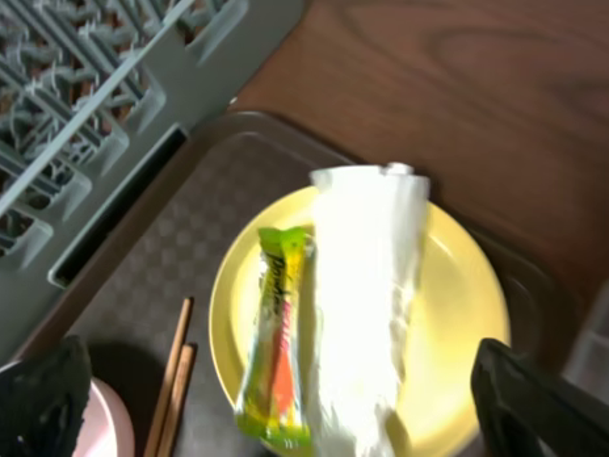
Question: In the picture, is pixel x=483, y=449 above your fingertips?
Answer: no

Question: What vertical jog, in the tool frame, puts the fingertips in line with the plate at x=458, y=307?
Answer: 9.4 centimetres down

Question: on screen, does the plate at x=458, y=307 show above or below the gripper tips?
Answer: above

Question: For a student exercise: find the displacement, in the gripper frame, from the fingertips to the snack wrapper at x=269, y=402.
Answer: 0.4 centimetres to the left; 13.9 centimetres down; 11.8 centimetres forward

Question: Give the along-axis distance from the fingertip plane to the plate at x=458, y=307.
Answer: 15.2 centimetres

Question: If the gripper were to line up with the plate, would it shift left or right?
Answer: right

